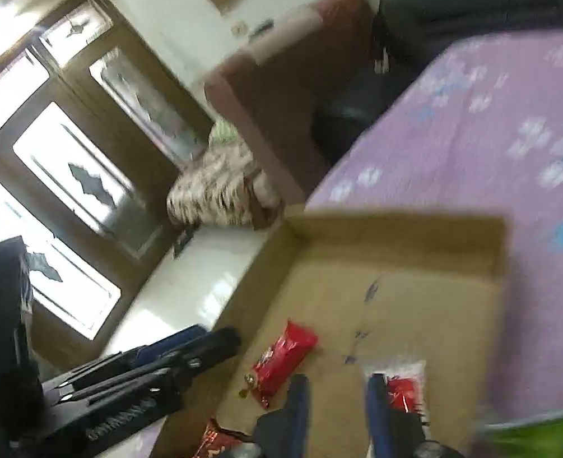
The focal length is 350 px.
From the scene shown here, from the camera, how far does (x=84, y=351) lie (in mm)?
2551

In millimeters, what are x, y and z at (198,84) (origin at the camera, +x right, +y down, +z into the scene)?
(-809, -1361, 2975)

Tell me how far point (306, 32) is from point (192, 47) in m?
1.764

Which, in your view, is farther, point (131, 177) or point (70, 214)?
point (131, 177)

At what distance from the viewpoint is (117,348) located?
2.451 m

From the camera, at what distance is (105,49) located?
2.531m

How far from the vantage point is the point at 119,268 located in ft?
9.089

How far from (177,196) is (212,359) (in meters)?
2.347

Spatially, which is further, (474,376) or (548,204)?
(548,204)

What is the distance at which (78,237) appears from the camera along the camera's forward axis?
2.550 metres

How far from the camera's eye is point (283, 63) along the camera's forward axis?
1232 millimetres

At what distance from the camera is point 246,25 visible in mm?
2129

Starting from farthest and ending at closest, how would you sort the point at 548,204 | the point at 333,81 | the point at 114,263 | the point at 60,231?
1. the point at 114,263
2. the point at 60,231
3. the point at 333,81
4. the point at 548,204

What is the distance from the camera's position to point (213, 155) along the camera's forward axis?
8.223 feet

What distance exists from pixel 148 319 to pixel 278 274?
2.400 m

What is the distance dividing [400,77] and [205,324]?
61.20 inches

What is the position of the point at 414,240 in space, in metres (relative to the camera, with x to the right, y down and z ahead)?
(0.095, 0.007, 0.234)

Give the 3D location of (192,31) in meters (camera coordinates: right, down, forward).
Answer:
(-0.782, -1.642, 2.445)

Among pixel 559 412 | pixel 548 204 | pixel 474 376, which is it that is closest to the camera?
pixel 559 412

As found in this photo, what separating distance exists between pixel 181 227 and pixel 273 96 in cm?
190.4

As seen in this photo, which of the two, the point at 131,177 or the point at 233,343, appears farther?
the point at 131,177

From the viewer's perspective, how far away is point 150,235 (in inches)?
115.84

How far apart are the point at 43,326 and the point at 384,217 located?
306.4 centimetres
